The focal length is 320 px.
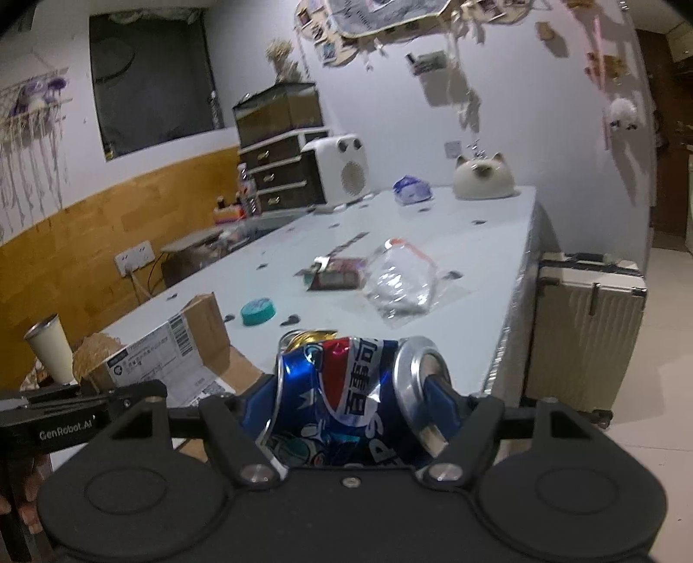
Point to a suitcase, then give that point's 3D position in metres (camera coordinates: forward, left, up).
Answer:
(584,329), at (0.742, -0.655, -0.079)

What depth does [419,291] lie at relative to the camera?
375mm

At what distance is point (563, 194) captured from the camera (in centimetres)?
80.1

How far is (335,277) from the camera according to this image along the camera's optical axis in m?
0.46

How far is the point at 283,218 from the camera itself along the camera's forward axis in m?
1.08

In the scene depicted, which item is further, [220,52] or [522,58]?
[220,52]

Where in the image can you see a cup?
(49, 349)

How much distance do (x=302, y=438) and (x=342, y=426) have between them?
1.7 cm

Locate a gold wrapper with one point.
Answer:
(310, 336)

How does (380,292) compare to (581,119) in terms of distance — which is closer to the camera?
(380,292)

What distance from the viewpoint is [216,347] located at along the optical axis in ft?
0.82

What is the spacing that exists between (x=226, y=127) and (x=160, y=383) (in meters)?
1.59

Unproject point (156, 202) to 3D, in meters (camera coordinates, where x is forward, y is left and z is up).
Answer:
(1.107, 0.817, 0.409)

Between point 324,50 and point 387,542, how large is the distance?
135.7cm

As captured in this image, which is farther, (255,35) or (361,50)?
(255,35)

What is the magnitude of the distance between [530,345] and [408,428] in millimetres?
934

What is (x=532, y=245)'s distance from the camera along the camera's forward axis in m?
0.56

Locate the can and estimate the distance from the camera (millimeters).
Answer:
(341, 398), 120 millimeters

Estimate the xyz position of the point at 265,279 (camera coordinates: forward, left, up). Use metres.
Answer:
(0.574, 0.162, 0.039)

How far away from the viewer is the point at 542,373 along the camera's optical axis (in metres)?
0.89

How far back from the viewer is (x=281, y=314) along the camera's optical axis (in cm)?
43.4
